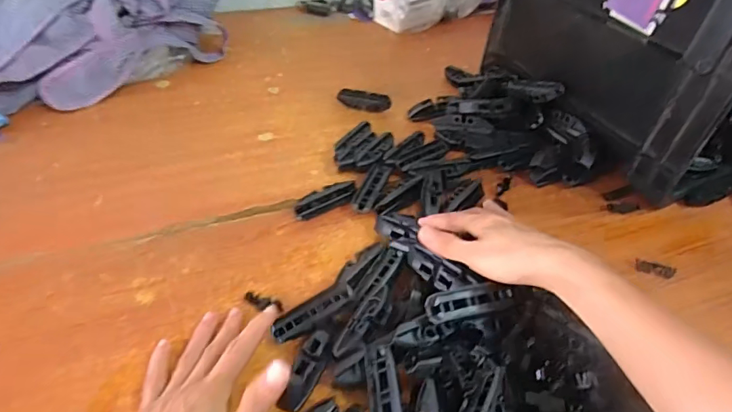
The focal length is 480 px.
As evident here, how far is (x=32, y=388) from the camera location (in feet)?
1.130

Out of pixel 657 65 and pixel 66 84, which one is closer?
pixel 657 65

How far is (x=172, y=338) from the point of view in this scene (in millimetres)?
378

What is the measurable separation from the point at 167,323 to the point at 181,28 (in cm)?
46.2

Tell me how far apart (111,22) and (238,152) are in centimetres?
25.1

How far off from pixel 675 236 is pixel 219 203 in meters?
0.477

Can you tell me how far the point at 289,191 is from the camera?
0.515 meters

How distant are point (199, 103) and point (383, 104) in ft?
0.800

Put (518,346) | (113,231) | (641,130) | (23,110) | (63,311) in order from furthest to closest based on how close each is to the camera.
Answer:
1. (23,110)
2. (641,130)
3. (113,231)
4. (63,311)
5. (518,346)

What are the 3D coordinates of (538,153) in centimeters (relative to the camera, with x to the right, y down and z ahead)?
(19.7, -5.9, 54.1)

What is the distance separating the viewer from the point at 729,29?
15.88 inches

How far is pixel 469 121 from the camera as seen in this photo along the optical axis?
0.571 m

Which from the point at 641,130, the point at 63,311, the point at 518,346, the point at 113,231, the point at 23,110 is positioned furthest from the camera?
the point at 23,110

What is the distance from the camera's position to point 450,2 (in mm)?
812

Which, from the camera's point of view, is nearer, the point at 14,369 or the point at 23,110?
the point at 14,369

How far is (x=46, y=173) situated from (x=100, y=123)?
0.092 metres

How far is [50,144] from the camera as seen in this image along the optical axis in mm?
537

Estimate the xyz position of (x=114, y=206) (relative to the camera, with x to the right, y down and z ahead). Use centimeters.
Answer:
(-25.1, 0.1, 47.5)

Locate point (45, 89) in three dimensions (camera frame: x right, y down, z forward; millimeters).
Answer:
(-396, -144, 586)

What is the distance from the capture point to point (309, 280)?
431mm

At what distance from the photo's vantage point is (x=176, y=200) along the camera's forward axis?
49.4 centimetres

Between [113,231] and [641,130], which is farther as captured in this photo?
[641,130]

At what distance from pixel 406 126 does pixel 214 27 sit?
334 mm
